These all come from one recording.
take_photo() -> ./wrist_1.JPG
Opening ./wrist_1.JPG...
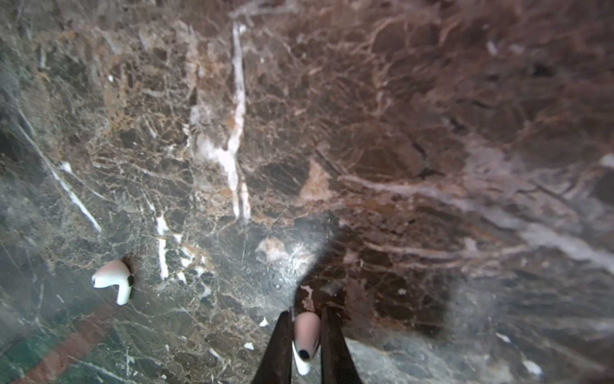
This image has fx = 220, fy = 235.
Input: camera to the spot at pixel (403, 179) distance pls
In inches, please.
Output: 2.8 inches
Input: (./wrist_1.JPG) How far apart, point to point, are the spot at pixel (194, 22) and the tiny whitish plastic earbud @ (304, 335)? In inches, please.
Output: 4.8 inches
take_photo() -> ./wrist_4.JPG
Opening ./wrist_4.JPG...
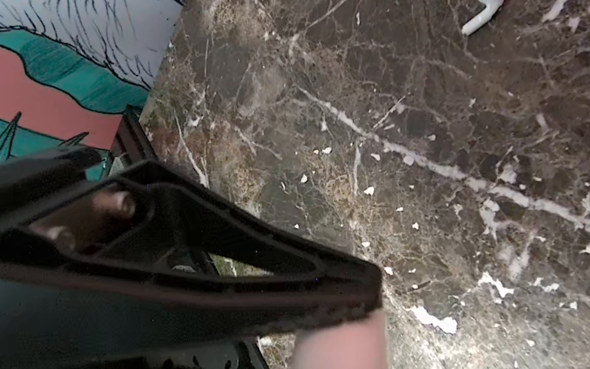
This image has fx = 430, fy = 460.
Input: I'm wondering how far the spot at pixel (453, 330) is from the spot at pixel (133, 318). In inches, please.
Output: 8.2 inches
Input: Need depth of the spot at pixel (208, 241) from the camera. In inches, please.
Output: 4.9 inches
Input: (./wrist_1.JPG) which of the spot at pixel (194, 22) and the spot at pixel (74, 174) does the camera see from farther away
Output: The spot at pixel (74, 174)
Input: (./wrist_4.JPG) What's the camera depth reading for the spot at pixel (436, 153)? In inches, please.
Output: 10.5 inches
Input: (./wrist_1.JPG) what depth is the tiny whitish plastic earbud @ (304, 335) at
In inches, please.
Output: 3.4 inches
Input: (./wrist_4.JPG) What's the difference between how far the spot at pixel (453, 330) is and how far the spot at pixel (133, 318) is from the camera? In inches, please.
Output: 6.1 inches
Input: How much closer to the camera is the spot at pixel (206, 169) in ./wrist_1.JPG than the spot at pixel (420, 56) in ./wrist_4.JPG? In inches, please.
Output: 7.5 inches
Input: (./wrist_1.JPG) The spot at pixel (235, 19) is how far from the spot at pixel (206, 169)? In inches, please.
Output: 2.2 inches
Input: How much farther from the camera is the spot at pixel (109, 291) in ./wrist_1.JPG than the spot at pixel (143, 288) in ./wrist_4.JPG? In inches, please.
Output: 2.7 inches
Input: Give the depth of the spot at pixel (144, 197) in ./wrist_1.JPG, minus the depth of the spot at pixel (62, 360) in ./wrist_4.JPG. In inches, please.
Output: 1.3 inches
